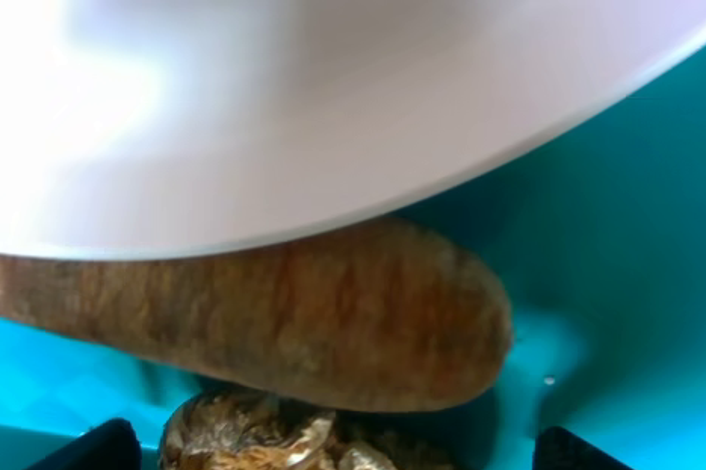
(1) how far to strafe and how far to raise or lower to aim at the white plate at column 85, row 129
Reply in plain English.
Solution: It needs 3 cm to the left and 6 cm up.
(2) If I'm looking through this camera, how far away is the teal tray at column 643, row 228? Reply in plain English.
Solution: The camera is 8 cm from the teal tray.
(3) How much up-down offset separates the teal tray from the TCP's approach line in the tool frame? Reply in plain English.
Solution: That's 4 cm up, gripper frame.
